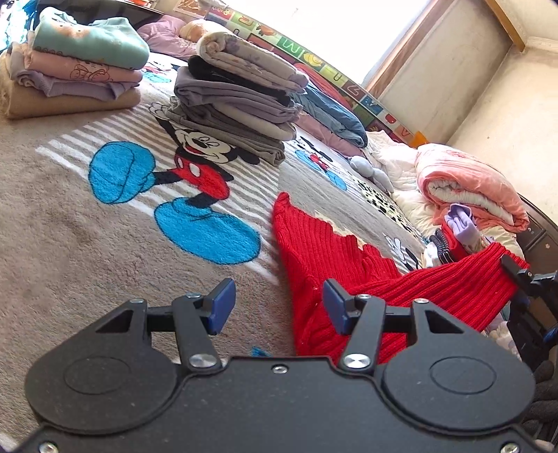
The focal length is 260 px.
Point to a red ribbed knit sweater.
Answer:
(324, 251)

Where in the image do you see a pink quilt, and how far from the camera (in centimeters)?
[467, 184], 85.7 centimeters

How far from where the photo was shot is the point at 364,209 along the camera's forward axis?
67.4cm

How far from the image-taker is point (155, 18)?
1133 mm

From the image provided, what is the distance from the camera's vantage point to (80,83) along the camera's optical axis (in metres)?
0.230

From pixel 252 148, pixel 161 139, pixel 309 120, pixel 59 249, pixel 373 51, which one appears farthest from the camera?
pixel 373 51

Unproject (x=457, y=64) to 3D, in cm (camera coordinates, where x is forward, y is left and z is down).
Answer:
(138.8, -139.4, -126.2)

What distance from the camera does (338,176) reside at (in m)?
0.811

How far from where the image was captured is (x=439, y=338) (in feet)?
0.202

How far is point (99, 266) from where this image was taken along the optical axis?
15.0 centimetres

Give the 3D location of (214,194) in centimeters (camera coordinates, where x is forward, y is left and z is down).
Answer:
(30.4, 7.9, -3.6)

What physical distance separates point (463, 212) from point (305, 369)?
0.696 metres

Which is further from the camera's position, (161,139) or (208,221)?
(161,139)

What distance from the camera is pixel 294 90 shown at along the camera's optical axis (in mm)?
493

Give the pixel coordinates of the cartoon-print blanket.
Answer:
(70, 237)

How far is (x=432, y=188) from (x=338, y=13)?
1.390m

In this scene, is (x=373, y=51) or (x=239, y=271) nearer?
(x=239, y=271)

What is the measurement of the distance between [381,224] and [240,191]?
1.465 ft

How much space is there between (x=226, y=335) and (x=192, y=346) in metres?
0.123

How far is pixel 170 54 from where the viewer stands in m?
0.961
